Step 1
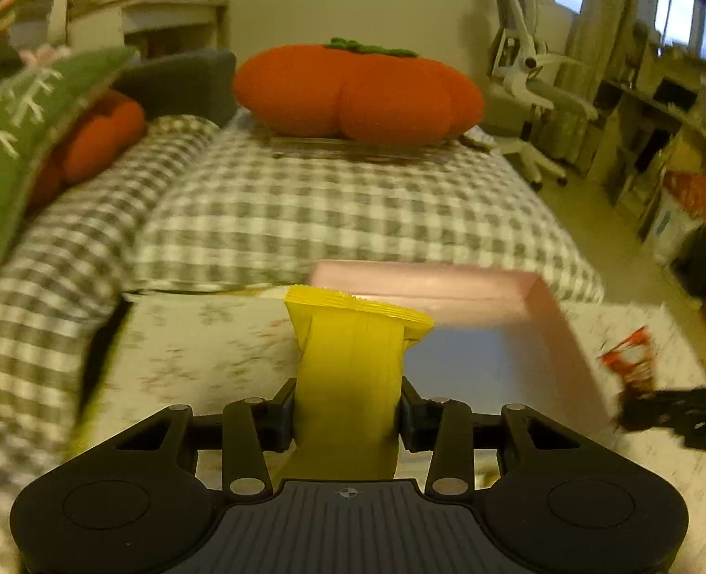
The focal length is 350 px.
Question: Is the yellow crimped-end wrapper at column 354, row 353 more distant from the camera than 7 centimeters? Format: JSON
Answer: {"estimate": true}

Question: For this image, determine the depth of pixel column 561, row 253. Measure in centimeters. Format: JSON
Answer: {"estimate_cm": 38.2}

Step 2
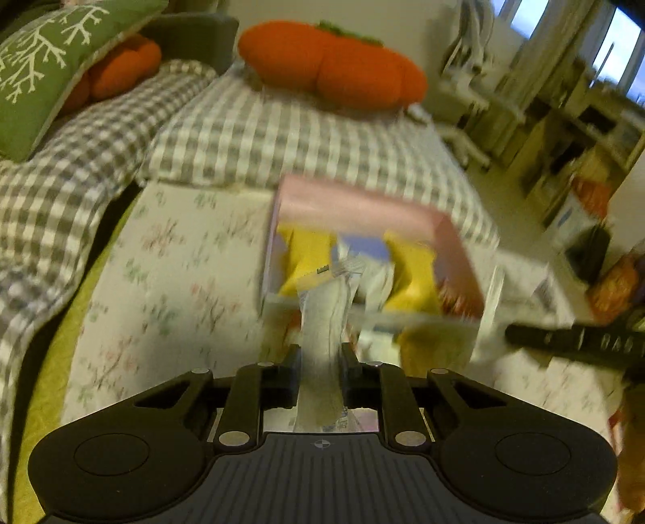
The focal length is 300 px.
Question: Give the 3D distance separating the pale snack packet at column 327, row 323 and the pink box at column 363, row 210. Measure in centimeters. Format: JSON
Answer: {"estimate_cm": 31.6}

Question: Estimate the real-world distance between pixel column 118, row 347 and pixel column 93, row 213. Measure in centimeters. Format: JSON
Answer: {"estimate_cm": 14.4}

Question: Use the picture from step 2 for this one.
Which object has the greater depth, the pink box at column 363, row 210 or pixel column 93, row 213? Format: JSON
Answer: {"estimate": "pink box at column 363, row 210"}

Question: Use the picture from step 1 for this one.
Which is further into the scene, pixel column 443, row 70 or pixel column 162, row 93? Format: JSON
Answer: {"estimate": "pixel column 162, row 93"}

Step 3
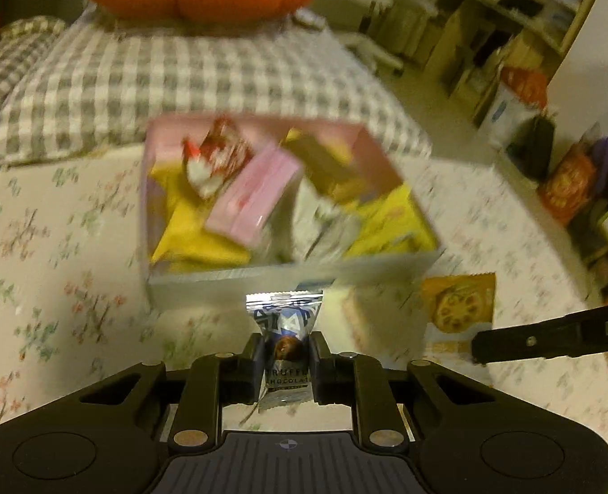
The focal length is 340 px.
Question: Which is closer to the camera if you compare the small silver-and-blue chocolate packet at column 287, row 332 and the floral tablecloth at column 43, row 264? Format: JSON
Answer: {"estimate": "small silver-and-blue chocolate packet"}

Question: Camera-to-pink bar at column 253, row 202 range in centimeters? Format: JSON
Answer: {"estimate_cm": 22.7}

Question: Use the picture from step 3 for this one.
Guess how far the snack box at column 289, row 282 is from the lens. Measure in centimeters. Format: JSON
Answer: {"estimate_cm": 24.8}

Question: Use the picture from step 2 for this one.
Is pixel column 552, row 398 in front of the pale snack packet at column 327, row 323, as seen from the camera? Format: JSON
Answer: {"estimate": false}

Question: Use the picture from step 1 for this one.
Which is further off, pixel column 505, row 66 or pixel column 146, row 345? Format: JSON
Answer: {"estimate": "pixel column 505, row 66"}

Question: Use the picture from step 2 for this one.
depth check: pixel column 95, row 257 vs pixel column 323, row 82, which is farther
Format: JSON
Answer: {"estimate": "pixel column 323, row 82"}

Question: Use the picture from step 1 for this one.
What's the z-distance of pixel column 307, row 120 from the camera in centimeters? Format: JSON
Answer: {"estimate_cm": 38.3}

